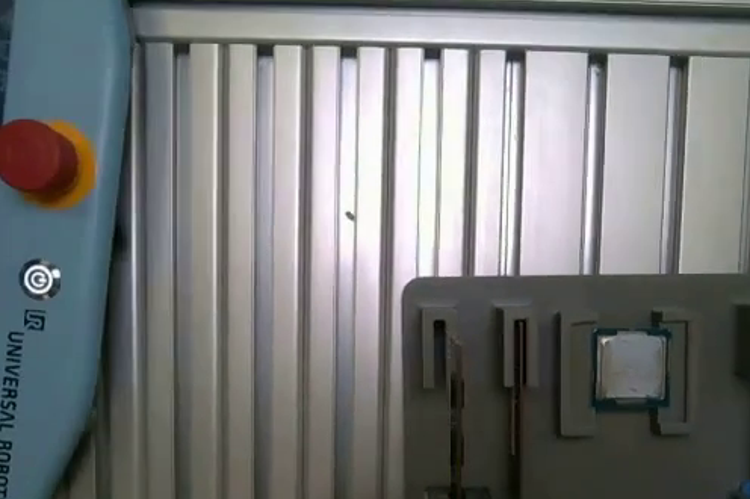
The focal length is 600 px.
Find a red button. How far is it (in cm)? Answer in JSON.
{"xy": [29, 156], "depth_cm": 23.4}
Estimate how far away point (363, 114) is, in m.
0.285
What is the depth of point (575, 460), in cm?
28.9
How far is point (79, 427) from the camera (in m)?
0.267
